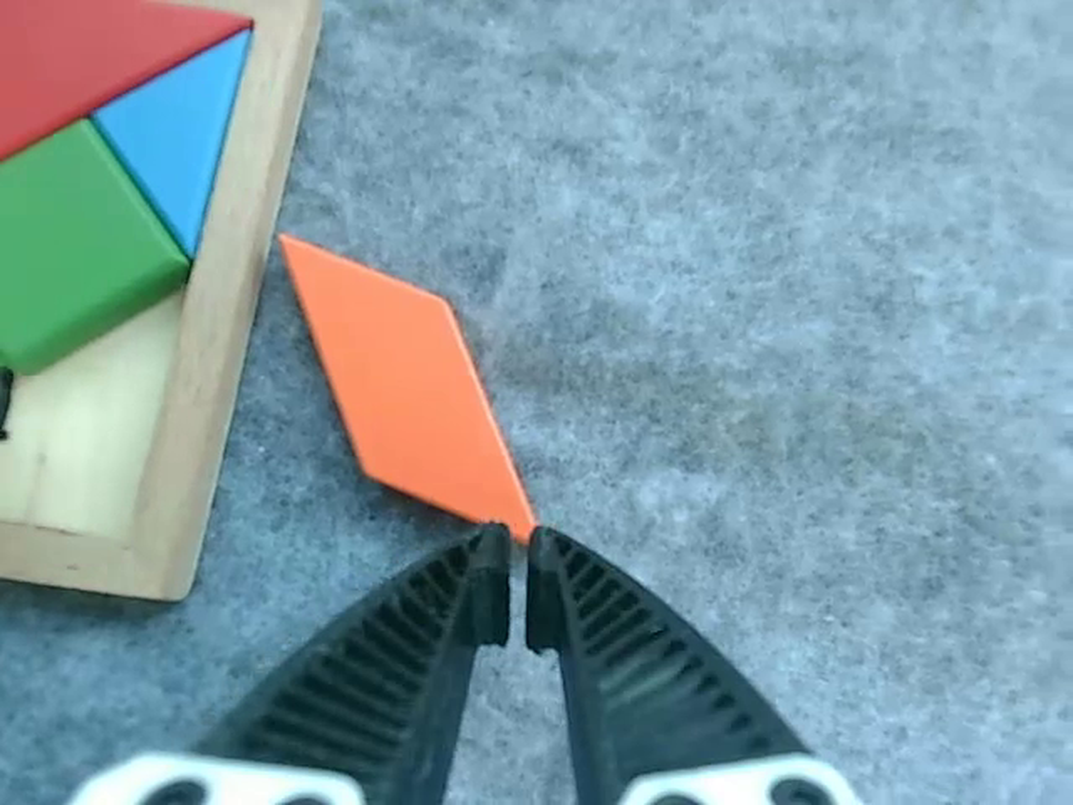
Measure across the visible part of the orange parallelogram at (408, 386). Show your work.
Actual size ≈ 2.5 cm
Edges: (341, 413), (473, 361)
Size in pixels = sqrt((473 - 341)^2 + (413 - 361)^2) = 142 px
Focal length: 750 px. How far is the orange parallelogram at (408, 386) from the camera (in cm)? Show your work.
Depth = focal length * actual size / size in pixels = 750 * 2.5 / 142 = 13.2 cm
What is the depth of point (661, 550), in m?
0.144
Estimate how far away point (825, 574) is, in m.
0.146
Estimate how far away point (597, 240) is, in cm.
15.5
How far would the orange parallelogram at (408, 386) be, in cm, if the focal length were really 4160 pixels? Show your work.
Depth = focal length * actual size / size in pixels = 4160 * 2.5 / 142 = 73.2 cm
